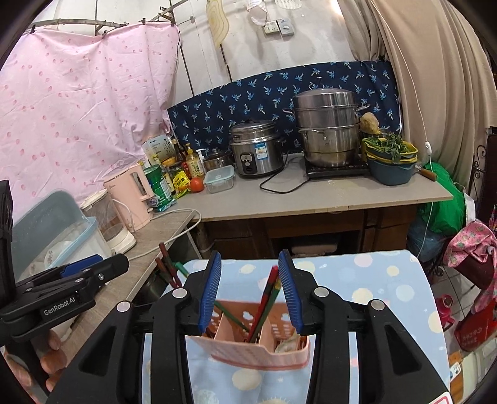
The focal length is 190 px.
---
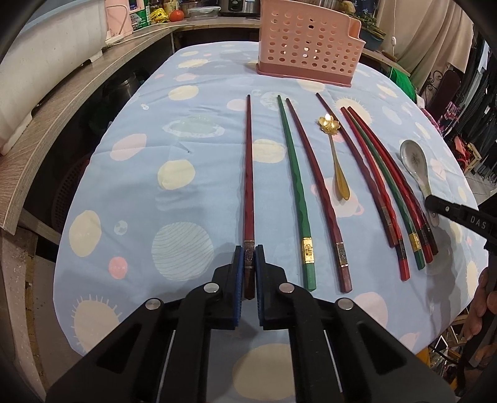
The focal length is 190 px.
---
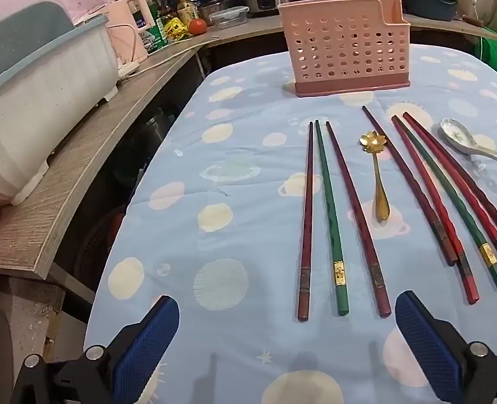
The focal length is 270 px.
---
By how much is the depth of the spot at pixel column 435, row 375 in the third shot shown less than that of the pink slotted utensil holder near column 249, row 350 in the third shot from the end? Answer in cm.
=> 13.7 centimeters
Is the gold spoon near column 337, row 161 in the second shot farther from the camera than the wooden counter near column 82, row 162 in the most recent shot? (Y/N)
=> N
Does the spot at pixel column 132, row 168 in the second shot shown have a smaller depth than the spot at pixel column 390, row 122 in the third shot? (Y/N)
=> Y
